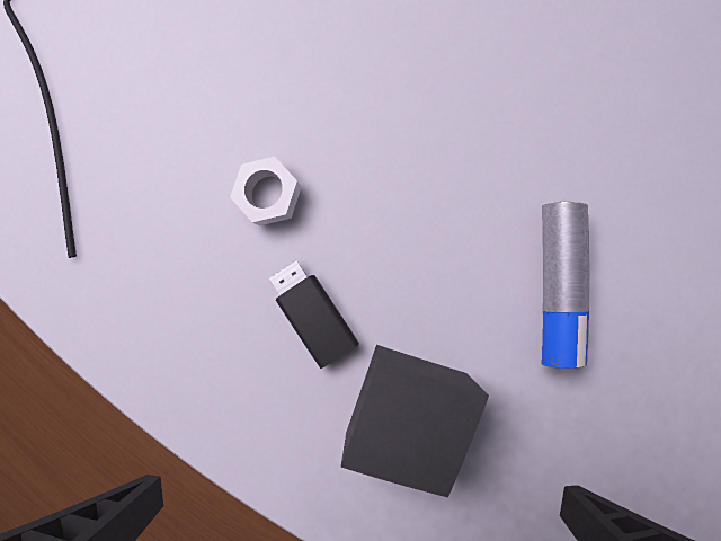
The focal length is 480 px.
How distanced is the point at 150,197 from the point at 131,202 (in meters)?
0.01

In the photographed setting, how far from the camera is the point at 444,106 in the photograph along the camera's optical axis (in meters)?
0.21

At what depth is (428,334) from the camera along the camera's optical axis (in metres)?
0.21

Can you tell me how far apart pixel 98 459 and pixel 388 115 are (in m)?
1.15

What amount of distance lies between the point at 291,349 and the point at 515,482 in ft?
0.41

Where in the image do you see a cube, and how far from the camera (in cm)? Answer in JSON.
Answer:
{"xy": [412, 422], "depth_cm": 16.5}

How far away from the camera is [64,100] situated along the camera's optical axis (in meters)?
0.21

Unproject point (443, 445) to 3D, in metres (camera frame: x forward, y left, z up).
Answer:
(0.165, -0.030, -0.064)

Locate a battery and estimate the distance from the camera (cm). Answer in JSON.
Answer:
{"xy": [566, 284], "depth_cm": 18.7}

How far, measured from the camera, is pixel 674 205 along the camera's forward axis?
20.6 centimetres

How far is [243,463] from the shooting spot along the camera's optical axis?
0.683 feet

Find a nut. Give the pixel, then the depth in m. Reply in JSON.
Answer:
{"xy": [249, 182], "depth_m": 0.201}

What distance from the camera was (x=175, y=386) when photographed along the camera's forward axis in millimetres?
209

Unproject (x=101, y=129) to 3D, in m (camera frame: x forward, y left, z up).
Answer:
(0.212, 0.131, 0.072)

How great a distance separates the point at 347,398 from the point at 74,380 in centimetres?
106.5

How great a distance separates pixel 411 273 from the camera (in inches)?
8.19

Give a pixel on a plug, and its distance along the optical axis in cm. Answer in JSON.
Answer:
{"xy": [312, 315], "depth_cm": 19.9}

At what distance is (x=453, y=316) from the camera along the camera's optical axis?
207 mm
